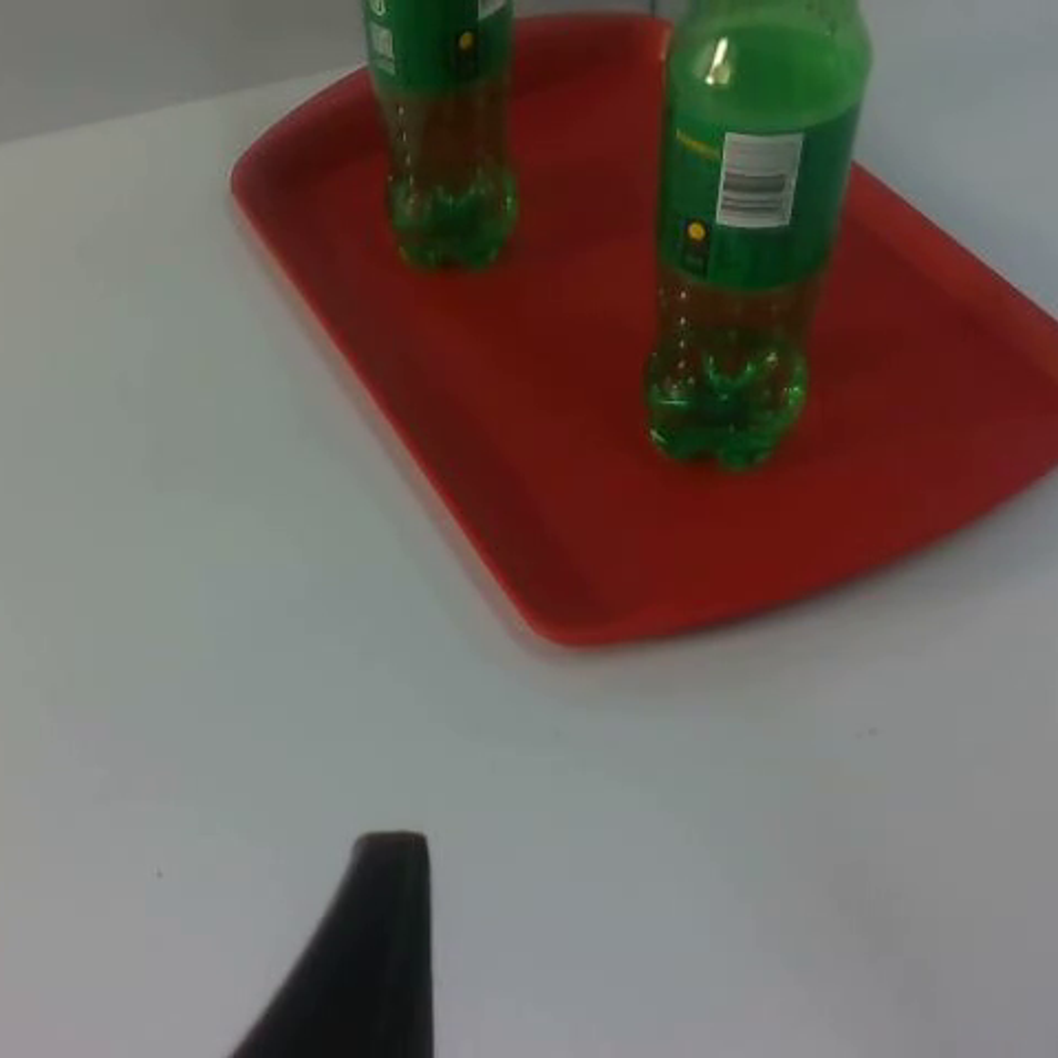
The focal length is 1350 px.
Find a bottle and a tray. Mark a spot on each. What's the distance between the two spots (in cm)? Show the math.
Bottle: pixel (768, 76), depth ≈ 40.5 cm
Tray: pixel (953, 395), depth ≈ 54.8 cm
Difference in the image plane ≈ 13.8 cm
Depth difference = 54.8 - 40.5 = 14.3 cm
Straight-line distance = √(difference in the image plane² + depth difference²) = √(13.8² + 14.3²) = 19.9 cm
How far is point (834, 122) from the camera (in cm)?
41.1
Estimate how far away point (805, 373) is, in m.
0.521
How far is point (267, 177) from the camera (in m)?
0.670
